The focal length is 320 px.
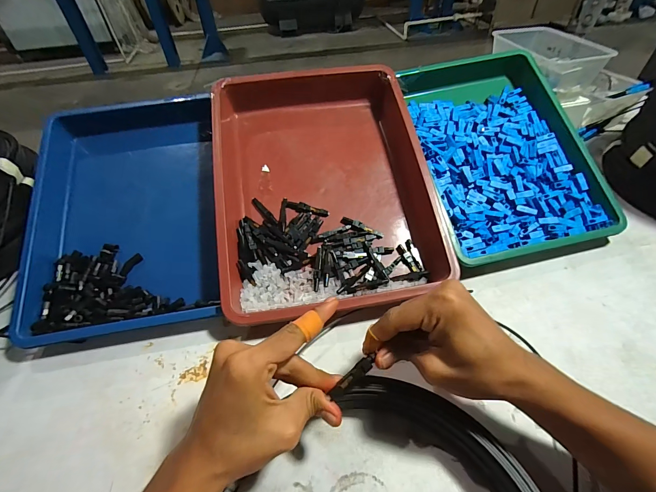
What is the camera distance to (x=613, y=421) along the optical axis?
0.693 feet

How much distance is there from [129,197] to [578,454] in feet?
1.737

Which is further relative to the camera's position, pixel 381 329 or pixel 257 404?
pixel 381 329

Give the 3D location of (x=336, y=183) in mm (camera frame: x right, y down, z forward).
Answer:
(13, -89, 455)

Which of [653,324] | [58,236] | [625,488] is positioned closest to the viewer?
[625,488]

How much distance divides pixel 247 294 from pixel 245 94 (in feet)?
1.705

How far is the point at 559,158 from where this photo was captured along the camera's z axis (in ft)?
1.527

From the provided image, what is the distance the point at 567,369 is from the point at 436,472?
170 mm

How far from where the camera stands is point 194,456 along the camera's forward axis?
21.1 centimetres

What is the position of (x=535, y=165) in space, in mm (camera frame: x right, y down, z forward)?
(296, -115, 459)

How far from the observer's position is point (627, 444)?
0.663 feet

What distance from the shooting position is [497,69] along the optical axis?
0.534 m

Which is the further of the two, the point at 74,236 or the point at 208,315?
the point at 74,236

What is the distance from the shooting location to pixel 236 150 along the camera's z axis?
0.466 m

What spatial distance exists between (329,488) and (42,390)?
309 mm

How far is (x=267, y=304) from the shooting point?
14.75 inches

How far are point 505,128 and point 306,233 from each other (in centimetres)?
33.7

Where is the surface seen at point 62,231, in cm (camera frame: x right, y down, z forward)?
(-34.4, -1.9, 41.7)

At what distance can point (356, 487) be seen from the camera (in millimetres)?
264

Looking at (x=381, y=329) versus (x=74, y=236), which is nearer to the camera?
(x=381, y=329)

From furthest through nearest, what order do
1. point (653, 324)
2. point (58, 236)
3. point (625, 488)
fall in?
point (58, 236), point (653, 324), point (625, 488)

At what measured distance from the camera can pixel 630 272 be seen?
1.311 ft

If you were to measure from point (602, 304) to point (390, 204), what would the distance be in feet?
0.899
